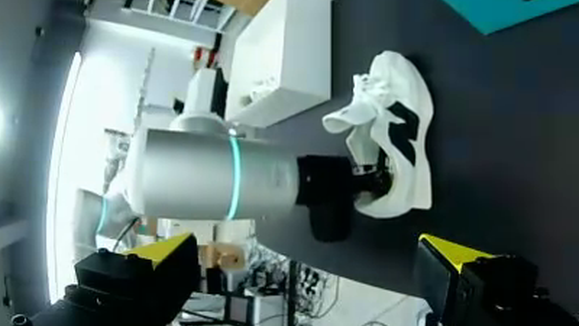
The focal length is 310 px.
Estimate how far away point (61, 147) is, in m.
3.476
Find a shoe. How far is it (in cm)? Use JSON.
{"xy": [388, 115], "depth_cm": 46.3}
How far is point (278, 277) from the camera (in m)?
2.076
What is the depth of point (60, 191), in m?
3.377
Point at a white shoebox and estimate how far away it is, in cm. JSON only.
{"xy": [267, 44], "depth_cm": 90.2}
